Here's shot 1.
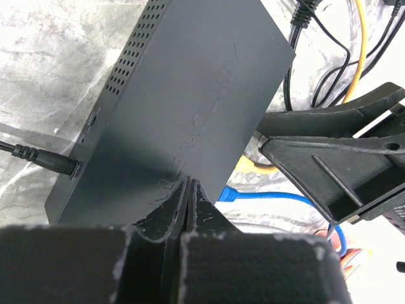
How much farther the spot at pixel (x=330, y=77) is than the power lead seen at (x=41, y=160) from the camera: 0.16 m.
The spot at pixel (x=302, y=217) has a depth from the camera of 0.36 m.
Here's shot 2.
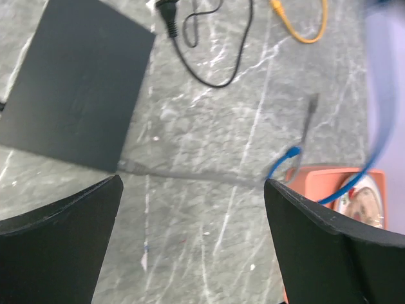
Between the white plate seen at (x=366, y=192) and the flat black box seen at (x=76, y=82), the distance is 0.57 m.
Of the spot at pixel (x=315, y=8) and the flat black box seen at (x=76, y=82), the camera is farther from the spot at pixel (x=315, y=8).
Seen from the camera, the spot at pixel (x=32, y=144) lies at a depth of 0.21 m.
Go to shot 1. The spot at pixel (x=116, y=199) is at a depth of 0.13 m.
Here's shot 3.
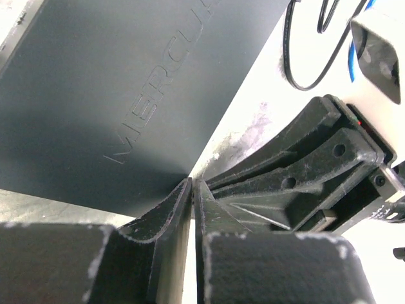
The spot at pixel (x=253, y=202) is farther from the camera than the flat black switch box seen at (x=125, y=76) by 0.07 m.
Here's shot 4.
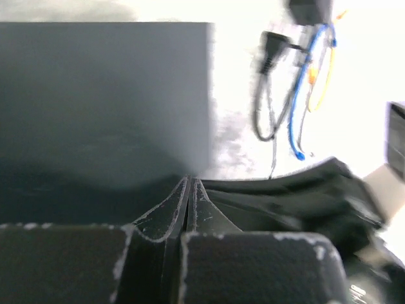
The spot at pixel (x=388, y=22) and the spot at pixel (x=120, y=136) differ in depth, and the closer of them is the spot at pixel (x=120, y=136).
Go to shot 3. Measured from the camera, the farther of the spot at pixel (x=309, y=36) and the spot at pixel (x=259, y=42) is the spot at pixel (x=309, y=36).
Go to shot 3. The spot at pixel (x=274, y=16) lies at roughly 0.15 m from the camera.
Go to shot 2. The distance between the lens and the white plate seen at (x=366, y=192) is 0.52 m.
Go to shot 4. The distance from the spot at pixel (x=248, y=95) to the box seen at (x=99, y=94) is 0.18 m.
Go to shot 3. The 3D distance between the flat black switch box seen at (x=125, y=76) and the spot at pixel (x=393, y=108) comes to 0.14 m.
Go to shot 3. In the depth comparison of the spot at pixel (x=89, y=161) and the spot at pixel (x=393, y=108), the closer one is the spot at pixel (x=89, y=161).
